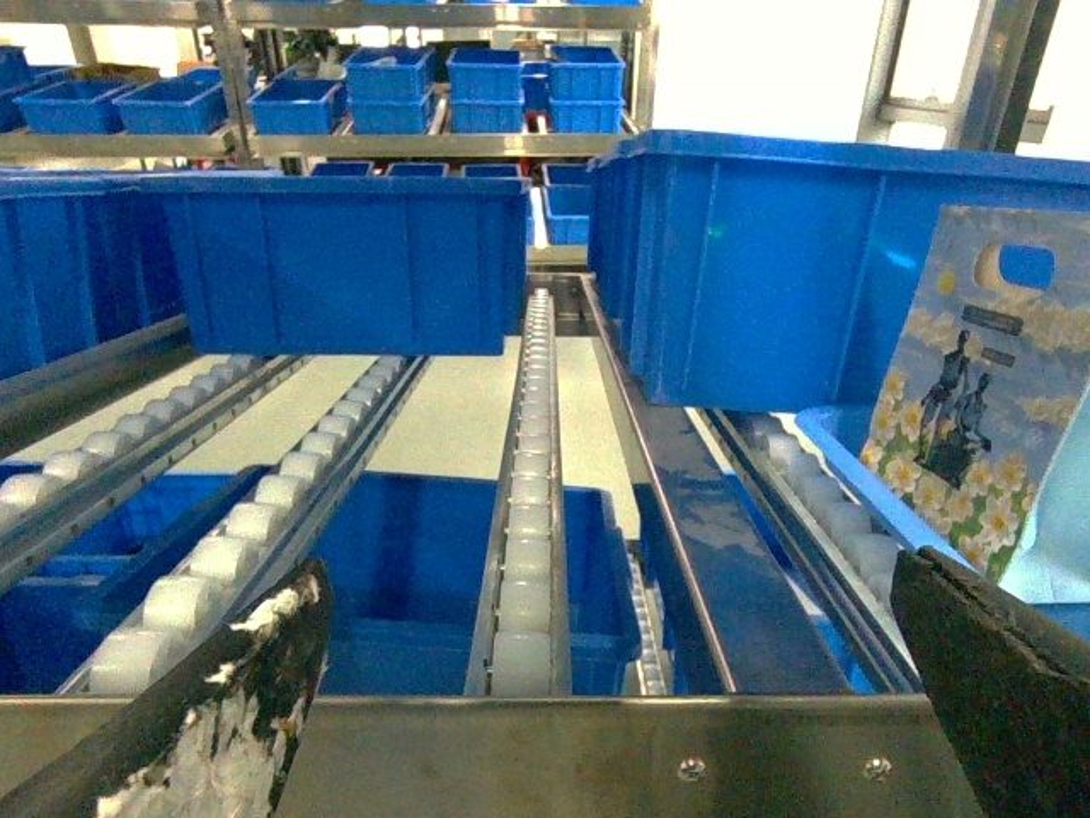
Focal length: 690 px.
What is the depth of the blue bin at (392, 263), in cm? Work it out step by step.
Physical size ≈ 33.1 cm
Edge pixels: (177, 263), (525, 263)
Size in pixels = 525 - 177 = 348 px
Distance = focal length × physical size / size in pixels = 690 × 33.1 / 348 = 65.6 cm
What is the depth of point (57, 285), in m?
0.57
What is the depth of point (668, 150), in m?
0.40
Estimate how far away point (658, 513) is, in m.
0.34
